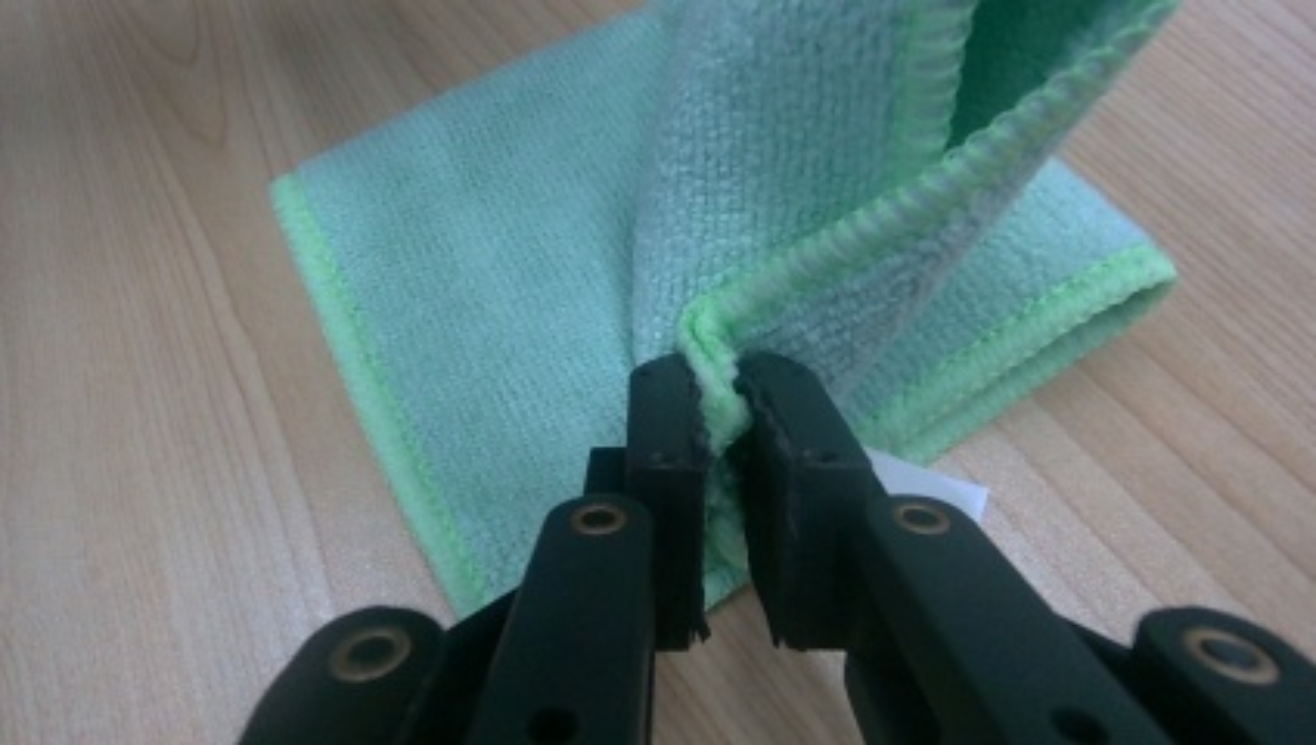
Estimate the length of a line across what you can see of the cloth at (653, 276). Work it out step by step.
True size: about 12.2 cm
Opposite edges: (346, 379), (1059, 142)
Size in pixels = sqrt((1059 - 346)^2 + (379 - 142)^2) = 751 px
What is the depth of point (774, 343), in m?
0.097
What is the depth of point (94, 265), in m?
0.165
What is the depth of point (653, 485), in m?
0.074
